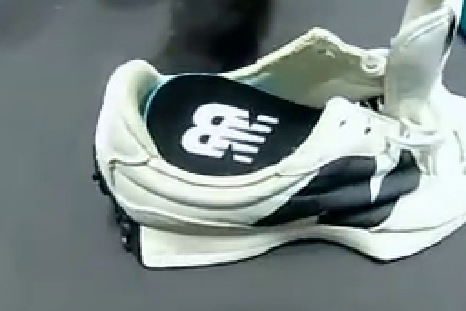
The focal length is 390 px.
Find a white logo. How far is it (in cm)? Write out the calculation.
Pixel: (221, 131)
Endpoints: (194, 125), (263, 143)
Span in the image = √((263 − 194)² + (143 − 125)²) = 71 px
Physical span ≈ 3.8 cm
Distance from the camera = focal length × physical span ÷ span in the image = 390 × 3.8 ÷ 71 = 20.9 cm
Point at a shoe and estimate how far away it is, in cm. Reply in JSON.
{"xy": [233, 164], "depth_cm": 19.8}
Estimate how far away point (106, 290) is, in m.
0.237
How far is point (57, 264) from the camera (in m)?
0.247
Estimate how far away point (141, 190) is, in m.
0.187
